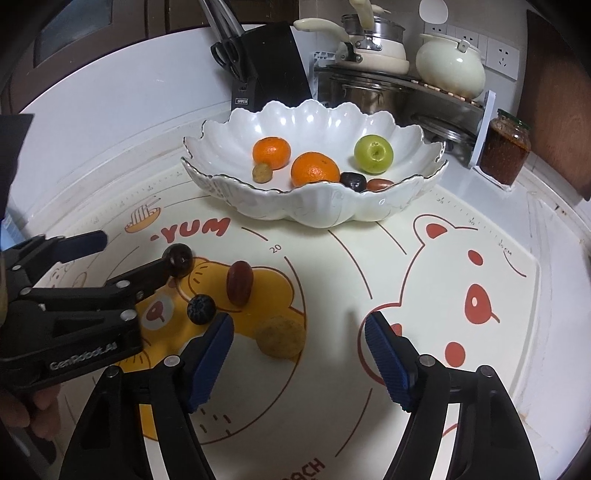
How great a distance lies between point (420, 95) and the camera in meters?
0.415

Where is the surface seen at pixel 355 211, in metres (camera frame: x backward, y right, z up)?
(-0.155, 0.040, 0.030)

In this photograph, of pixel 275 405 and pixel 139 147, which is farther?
pixel 139 147

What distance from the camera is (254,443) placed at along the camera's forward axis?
0.307ft

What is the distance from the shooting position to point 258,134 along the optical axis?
0.301 m

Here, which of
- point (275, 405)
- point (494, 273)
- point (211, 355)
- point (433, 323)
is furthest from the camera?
point (494, 273)

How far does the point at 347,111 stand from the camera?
0.303m

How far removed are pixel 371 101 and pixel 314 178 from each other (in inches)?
13.37

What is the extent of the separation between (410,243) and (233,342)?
172 millimetres

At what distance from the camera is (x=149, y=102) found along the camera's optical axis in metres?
0.285

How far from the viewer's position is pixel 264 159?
0.810 ft

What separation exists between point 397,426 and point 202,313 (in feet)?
0.467

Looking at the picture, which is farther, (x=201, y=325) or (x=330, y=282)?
(x=330, y=282)

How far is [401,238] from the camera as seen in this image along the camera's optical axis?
0.655 ft

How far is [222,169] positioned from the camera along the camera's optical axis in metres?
0.242

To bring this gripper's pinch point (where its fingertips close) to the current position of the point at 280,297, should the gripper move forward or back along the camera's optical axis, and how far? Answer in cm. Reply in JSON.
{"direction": "forward", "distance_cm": 3.1}

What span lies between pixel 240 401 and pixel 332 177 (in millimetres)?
192

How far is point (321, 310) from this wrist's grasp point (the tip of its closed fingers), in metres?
0.028

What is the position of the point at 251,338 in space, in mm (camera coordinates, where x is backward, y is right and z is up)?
(-139, -31, -55)

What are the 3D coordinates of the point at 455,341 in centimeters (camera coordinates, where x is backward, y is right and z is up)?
(-12.9, 11.5, -6.4)

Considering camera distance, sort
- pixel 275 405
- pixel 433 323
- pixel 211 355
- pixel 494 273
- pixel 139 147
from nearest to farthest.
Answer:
pixel 211 355 < pixel 275 405 < pixel 433 323 < pixel 494 273 < pixel 139 147

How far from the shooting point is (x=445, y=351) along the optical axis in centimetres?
12.6

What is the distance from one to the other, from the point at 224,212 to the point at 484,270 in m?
0.274

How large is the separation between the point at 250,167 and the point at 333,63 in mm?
418

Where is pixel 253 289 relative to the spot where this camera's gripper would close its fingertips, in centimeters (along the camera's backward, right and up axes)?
(-3.5, -3.5, 1.1)

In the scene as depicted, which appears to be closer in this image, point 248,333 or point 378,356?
point 378,356

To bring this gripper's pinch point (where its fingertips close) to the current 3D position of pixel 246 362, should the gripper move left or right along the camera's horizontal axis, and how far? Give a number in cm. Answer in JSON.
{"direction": "left", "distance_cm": 3.4}
